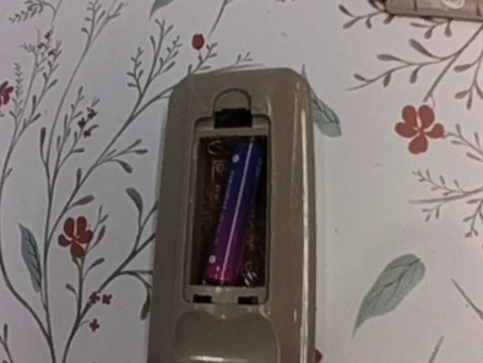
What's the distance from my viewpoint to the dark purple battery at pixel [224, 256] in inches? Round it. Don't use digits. Five inches.
